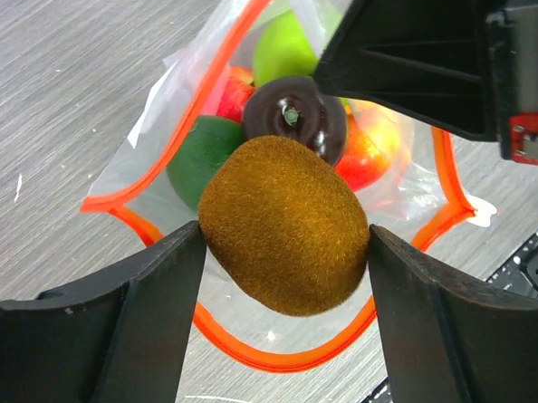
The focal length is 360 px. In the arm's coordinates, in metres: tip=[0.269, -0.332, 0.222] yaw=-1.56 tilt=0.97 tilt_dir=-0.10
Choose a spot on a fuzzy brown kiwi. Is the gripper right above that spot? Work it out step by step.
Fuzzy brown kiwi: at (286, 225)
Where the gripper would land: (284, 230)
Gap right in the image ≈ -0.003 m
Gap up in the image ≈ 0.003 m
Image right, in the arm's axes = (cos(yaw), sin(yaw)) = (cos(-1.56), sin(-1.56)) = (0.011, -1.000)
Image up, in the arm's axes = (-sin(yaw), cos(yaw)) = (1.000, 0.011)
Move = gap right · image right + gap up · image up = -0.003 · (0.011, -1.000) + 0.003 · (1.000, 0.011) = (0.003, 0.003) m
Target = tip + move = (0.269, -0.332) + (0.003, 0.003) = (0.272, -0.329) m
Length of the move = √(0.003² + 0.003²) = 0.004 m
Lined up (within 0.02 m)? 0.004 < 0.02, so yes
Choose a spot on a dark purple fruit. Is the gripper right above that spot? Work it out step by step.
Dark purple fruit: at (300, 115)
Where the gripper would land: (284, 230)
Gap right in the image ≈ 0.015 m
Gap up in the image ≈ 0.063 m
Image right, in the arm's axes = (cos(yaw), sin(yaw)) = (cos(-1.56), sin(-1.56)) = (0.011, -1.000)
Image up, in the arm's axes = (-sin(yaw), cos(yaw)) = (1.000, 0.011)
Move = gap right · image right + gap up · image up = 0.015 · (0.011, -1.000) + 0.063 · (1.000, 0.011) = (0.063, -0.014) m
Target = tip + move = (0.269, -0.332) + (0.063, -0.014) = (0.332, -0.346) m
Length of the move = √(0.063² + (-0.014)²) = 0.065 m
Lined up (within 0.02 m)? 0.065 ≥ 0.02, so no
